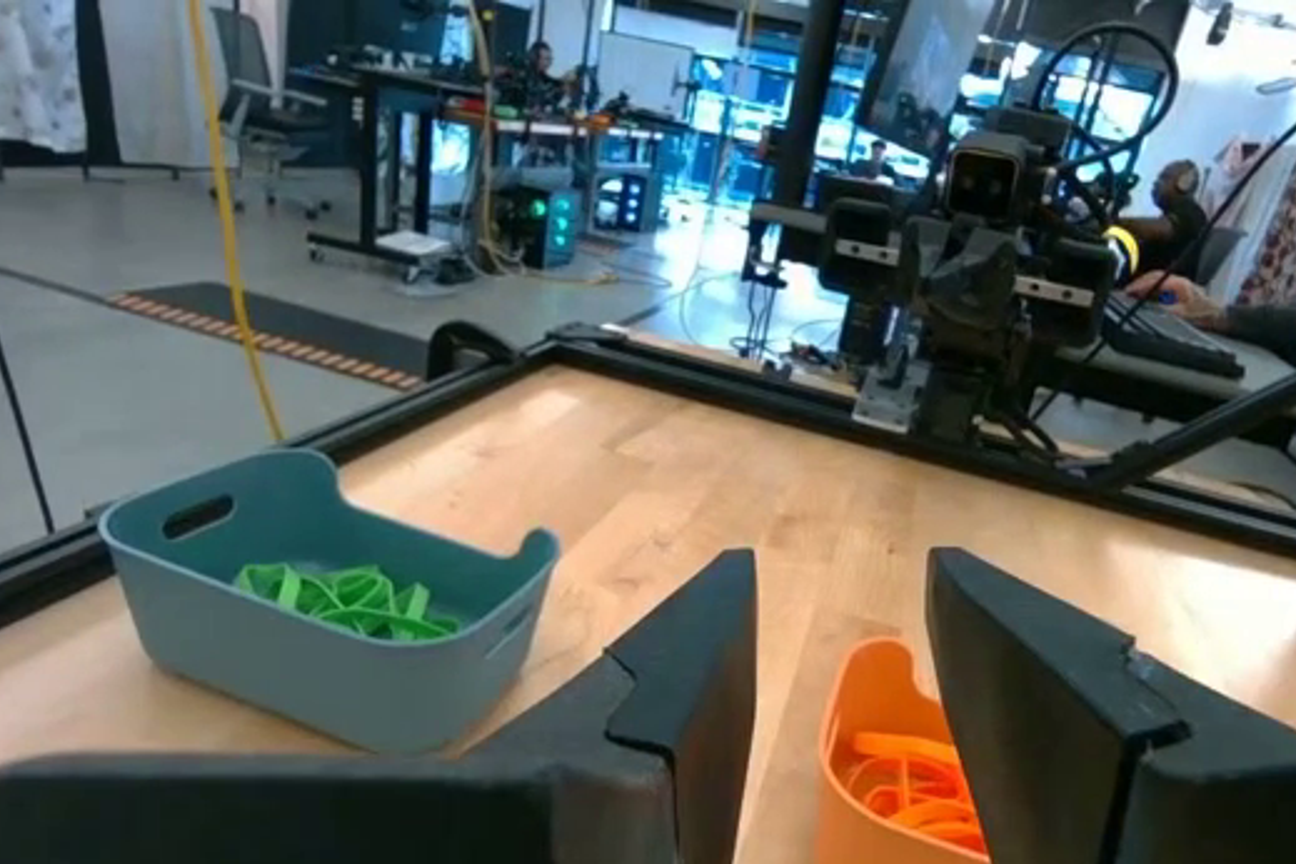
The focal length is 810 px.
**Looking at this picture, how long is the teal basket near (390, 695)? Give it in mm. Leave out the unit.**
158

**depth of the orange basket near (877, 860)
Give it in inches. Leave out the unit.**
9.5

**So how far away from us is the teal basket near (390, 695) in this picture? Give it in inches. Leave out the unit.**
10.7

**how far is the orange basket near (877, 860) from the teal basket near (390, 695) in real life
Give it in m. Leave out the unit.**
0.168

